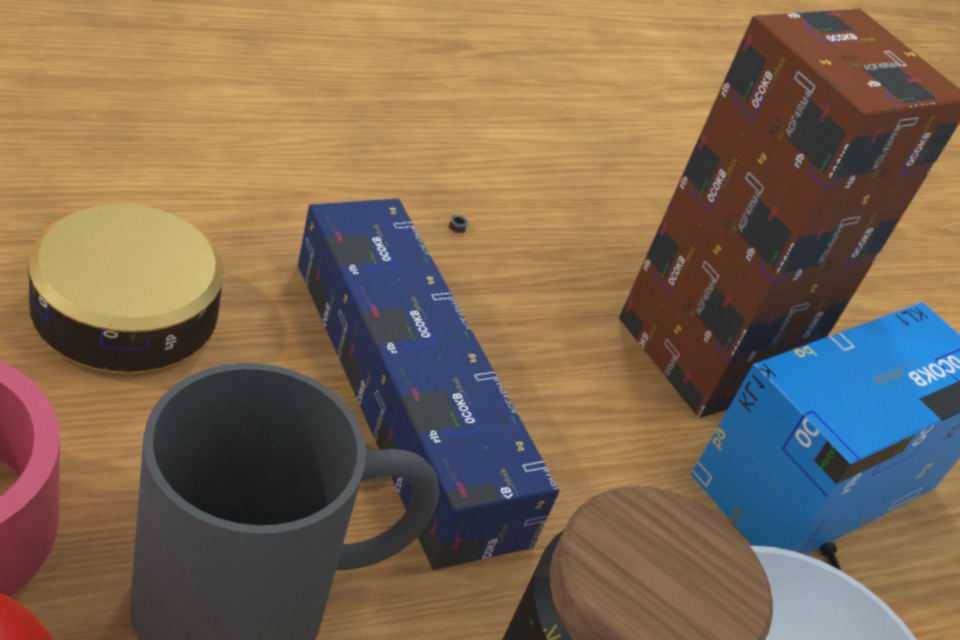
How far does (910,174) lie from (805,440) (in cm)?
13.2

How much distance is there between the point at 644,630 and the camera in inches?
12.82

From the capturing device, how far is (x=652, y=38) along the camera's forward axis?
89.4 cm

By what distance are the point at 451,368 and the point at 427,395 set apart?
22mm

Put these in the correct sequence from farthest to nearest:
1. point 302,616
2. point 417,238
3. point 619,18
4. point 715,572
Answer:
point 619,18 → point 417,238 → point 302,616 → point 715,572

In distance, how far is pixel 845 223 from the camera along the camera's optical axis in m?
0.53

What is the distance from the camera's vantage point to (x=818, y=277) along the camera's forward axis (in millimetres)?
555

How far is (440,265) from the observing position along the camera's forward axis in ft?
2.09

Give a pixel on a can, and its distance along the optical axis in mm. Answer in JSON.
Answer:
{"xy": [124, 288], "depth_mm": 518}

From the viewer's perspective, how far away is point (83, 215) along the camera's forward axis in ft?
1.79

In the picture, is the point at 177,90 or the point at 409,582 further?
the point at 177,90

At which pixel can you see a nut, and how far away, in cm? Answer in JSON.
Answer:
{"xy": [458, 224], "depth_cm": 66.0}

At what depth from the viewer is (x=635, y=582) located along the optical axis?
0.34 m

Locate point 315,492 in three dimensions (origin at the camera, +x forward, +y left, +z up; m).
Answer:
(0.449, 0.063, -0.066)

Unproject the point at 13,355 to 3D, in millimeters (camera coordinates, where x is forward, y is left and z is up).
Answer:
(521, 207, -16)

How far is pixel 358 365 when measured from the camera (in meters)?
0.54

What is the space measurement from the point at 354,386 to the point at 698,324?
17.4cm

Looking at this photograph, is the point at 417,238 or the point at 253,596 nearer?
the point at 253,596

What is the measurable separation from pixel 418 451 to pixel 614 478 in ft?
0.37
